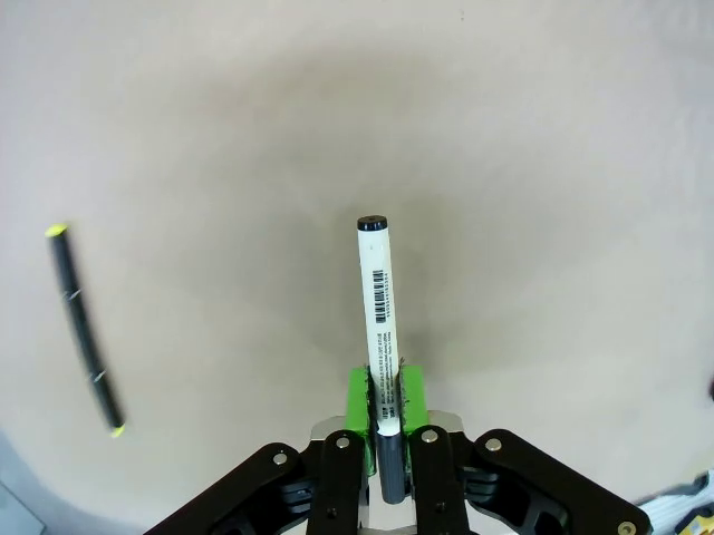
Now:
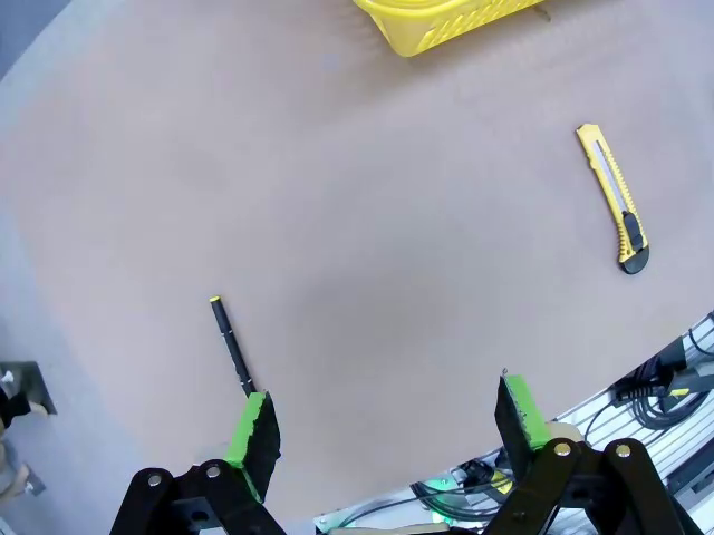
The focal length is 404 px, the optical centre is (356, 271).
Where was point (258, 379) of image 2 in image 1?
[115, 377]
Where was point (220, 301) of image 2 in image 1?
[65, 235]
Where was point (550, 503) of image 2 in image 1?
on the gripper
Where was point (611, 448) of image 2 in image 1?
on the gripper
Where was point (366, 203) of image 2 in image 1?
[410, 138]
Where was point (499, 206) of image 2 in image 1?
[640, 251]
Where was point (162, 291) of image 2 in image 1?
out of view
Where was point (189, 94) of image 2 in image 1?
out of view
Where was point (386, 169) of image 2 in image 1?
[482, 85]
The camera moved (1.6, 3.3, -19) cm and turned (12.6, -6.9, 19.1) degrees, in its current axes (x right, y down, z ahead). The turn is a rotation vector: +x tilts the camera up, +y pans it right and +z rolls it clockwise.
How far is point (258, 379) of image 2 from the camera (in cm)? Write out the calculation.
In image 1: (115, 377)
Lens distortion: too large to triangulate
Estimated depth ≈ 37.3 cm
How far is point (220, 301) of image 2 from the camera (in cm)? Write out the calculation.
In image 1: (65, 235)
Lens distortion: too large to triangulate
Estimated depth ≈ 35.6 cm
